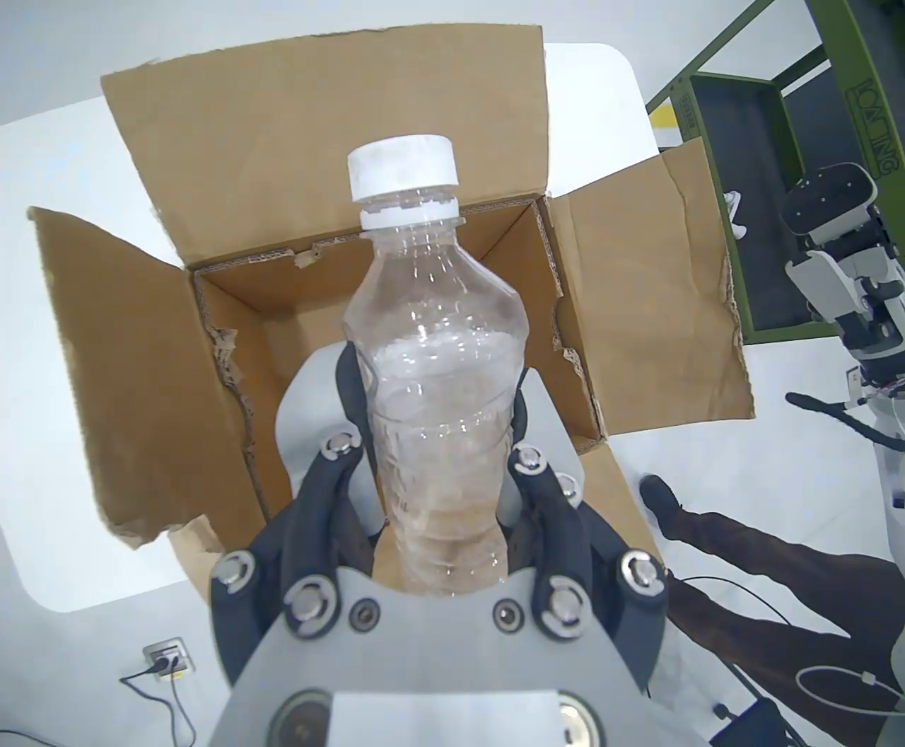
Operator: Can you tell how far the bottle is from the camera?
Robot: 0.106 meters
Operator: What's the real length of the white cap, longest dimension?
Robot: 0.032 meters
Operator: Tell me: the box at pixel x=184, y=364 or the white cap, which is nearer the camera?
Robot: The white cap
